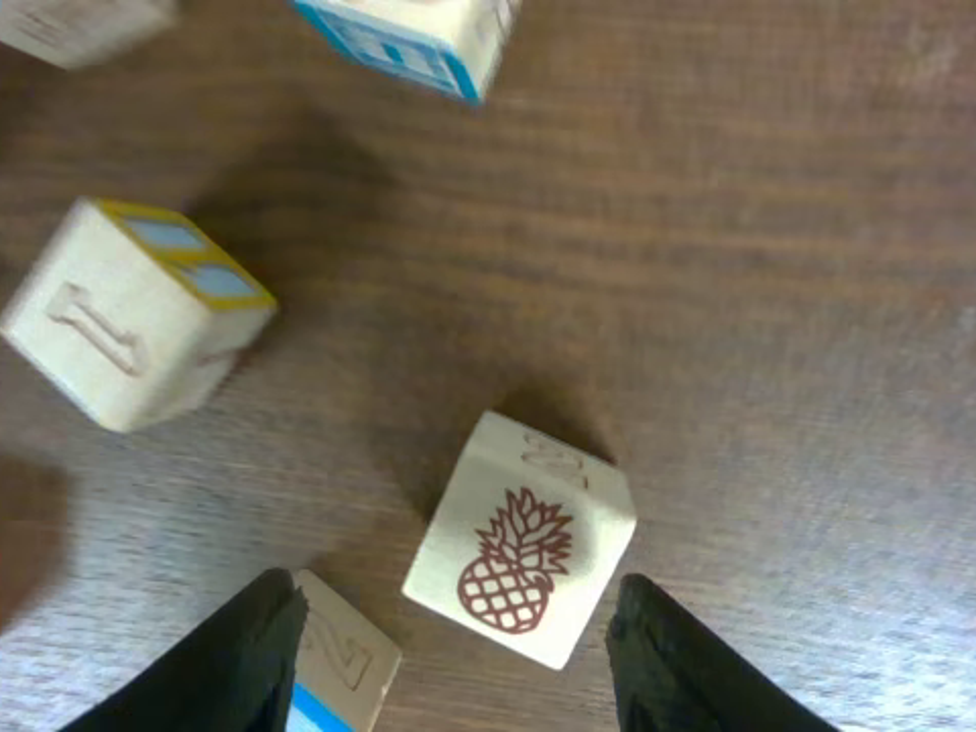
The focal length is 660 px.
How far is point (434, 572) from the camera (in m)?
0.113
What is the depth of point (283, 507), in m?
0.150
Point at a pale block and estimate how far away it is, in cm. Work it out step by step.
Location: (531, 525)
Endpoints: (441, 500), (609, 579)
Size in pixels = sqrt((609 - 441)**2 + (579 - 500)**2) = 186 px
Actual size ~ 3.1 cm
Depth = focal length * actual size / size in pixels = 660 * 3.1 / 186 = 11.0 cm
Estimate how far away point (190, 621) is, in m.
0.157
